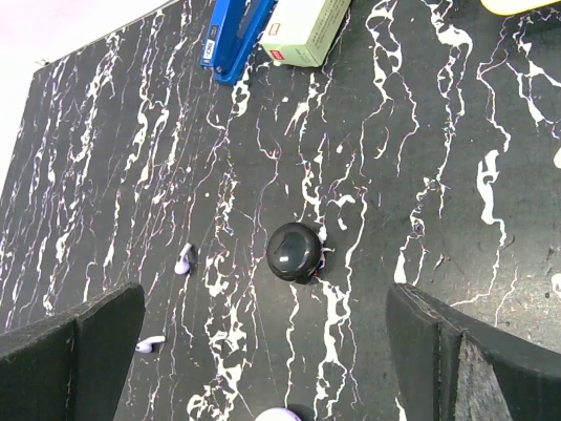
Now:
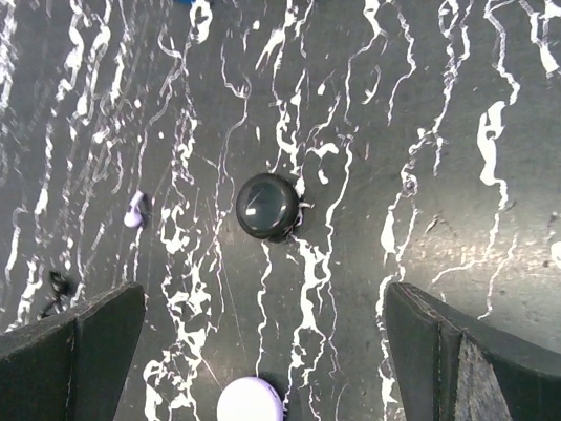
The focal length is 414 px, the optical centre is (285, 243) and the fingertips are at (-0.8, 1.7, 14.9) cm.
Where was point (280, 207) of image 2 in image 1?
[304, 252]
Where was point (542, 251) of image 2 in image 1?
[543, 283]
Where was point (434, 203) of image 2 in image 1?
[440, 242]
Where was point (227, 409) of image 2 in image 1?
out of view
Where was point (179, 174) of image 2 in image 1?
[221, 227]
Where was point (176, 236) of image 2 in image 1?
[218, 281]
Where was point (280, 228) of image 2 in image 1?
[305, 270]
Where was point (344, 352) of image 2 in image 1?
[364, 383]
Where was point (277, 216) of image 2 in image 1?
[302, 260]
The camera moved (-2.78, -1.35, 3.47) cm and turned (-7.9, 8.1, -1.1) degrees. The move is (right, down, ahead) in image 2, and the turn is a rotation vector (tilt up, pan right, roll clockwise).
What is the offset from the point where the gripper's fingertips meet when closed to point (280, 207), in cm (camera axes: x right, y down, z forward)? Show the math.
Match in image 1: (304, 252)
Lens distortion: small
With the camera's turn undone = (304, 252) rotated by (7.9, -8.1, 1.1) degrees = (246, 194)
Shift in x = 246 - 280 = -34 px
Pixels from centre = 246 - 285 = -39 px
Depth = (focal length × move right - pixels from centre × move ahead) / shift = (414 × (-2.78) - (-39) × 3.47) / (-34) = (-1150.92 - (-135.33)) / (-34) = -1015.59 / (-34) = 29.9 cm
Right of the camera = (x - centre x) × depth / focal length = (280 - 285) × 29.9 / 414 = -0.4 cm
Down from the camera = (y - centre y) × depth / focal length = (207 - 243) × 29.9 / 414 = -2.6 cm
Offset = (right, down, depth) - fingertips = (-0.4, -2.6, 29.9) - (-0.8, 1.7, 14.9) = (0.4, -4.3, 15.0) cm
Is that point where the fingertips would close? no
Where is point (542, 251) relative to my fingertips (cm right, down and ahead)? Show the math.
Match in image 1: (543, 283)
Lens distortion: small
With the camera's turn undone = (543, 283) rotated by (7.9, -8.1, 1.1) degrees = (467, 229)
Shift in x = 467 - 542 = -75 px
Pixels from centre = 467 - 285 = 182 px
Depth = (focal length × move right - pixels from centre × move ahead) / shift = (414 × (-2.78) - 182 × 3.47) / (-75) = (-1150.92 - 631.54) / (-75) = -1782.46 / (-75) = 23.8 cm
Right of the camera ≈ 15.0 cm
Down from the camera ≈ 0.5 cm
Offset = (right, down, depth) - fingertips = (15.0, 0.5, 23.8) - (-0.8, 1.7, 14.9) = (15.8, -1.2, 8.9) cm
Is that point where the fingertips would close? no
